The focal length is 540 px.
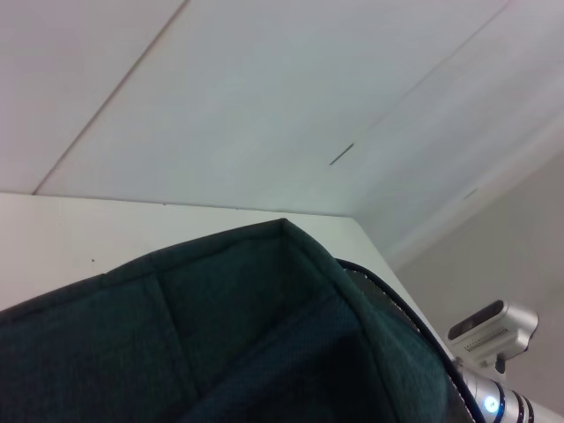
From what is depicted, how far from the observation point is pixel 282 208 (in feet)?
2.472

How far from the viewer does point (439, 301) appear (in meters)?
1.469

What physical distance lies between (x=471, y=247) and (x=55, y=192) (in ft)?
3.941

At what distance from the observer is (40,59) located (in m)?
0.340

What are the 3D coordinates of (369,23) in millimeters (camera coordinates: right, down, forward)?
(83, -169, 478)

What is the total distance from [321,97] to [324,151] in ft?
0.402

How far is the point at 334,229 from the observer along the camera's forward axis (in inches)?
34.10

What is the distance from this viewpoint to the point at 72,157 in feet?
1.424

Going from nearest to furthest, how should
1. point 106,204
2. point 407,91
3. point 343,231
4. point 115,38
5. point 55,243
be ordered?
point 115,38 < point 55,243 < point 106,204 < point 407,91 < point 343,231

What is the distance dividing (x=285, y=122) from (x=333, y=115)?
2.68 inches

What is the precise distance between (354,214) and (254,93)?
504 millimetres

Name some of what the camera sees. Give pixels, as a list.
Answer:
- blue bag [220,334]

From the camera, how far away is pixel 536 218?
4.443 feet

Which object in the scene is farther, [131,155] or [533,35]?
[533,35]

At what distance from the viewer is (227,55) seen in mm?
422

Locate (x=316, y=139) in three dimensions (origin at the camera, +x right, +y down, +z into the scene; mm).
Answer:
(47, -86, 619)

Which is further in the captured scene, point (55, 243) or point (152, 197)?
point (152, 197)

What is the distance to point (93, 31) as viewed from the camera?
342 mm
